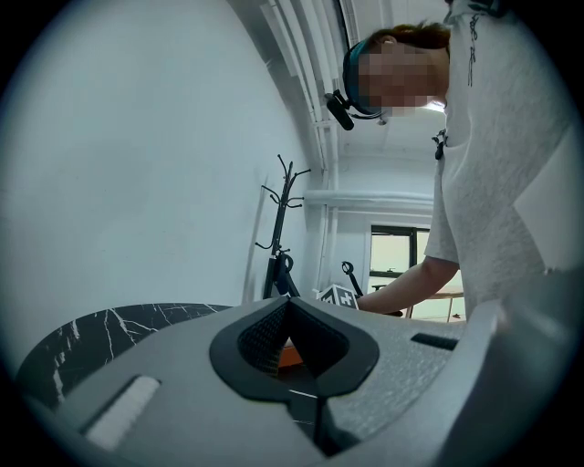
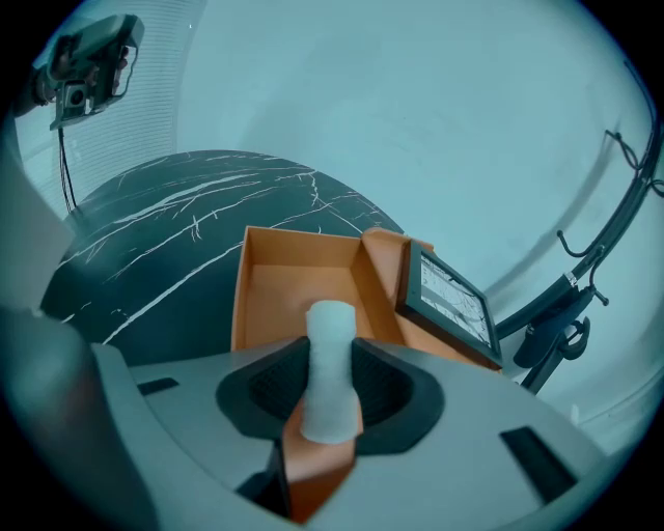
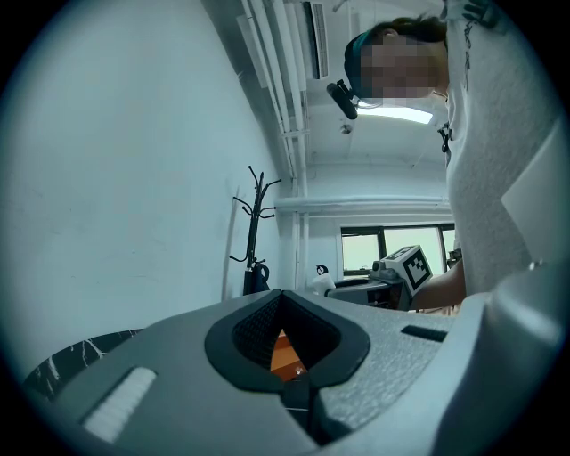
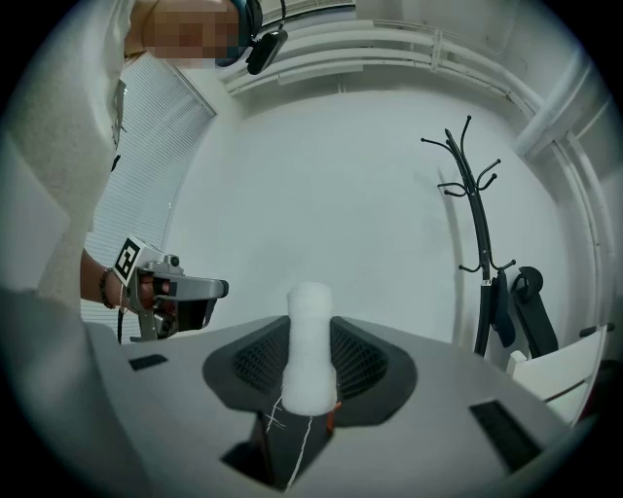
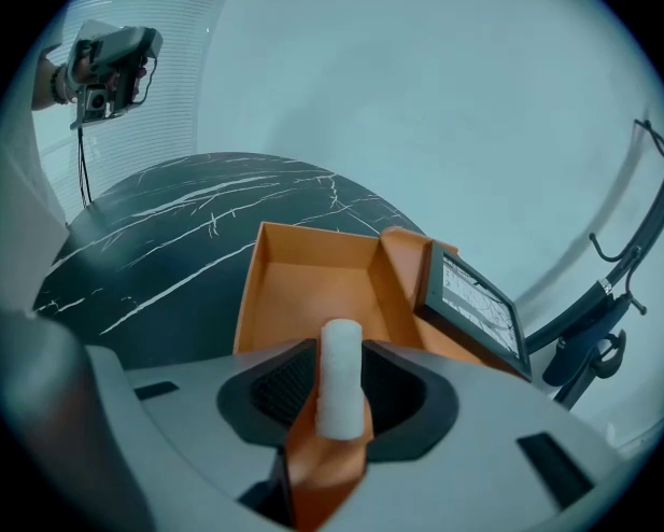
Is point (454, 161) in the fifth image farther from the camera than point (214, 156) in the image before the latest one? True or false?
false
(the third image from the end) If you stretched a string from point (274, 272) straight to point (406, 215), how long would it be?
~283 centimeters
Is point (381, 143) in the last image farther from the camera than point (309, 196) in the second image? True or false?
true
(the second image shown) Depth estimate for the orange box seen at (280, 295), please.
~16 centimeters
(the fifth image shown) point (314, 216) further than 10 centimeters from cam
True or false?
true
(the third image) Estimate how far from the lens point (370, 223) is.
~239 centimeters
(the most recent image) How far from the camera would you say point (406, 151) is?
~40 centimeters
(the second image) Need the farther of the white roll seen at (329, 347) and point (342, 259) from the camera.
point (342, 259)
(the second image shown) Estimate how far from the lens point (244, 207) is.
~24 centimeters
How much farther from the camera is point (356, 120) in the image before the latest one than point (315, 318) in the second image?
78 centimeters
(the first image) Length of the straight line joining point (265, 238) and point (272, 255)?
~28 centimeters
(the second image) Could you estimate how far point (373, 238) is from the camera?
~19 centimeters
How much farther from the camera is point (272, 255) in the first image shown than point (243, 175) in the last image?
61 centimeters
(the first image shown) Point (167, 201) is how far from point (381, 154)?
~333 centimeters
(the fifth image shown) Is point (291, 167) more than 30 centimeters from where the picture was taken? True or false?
true
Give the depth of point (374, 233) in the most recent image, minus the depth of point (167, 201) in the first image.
-10 centimeters
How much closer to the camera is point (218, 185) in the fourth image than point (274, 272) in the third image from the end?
103 centimeters
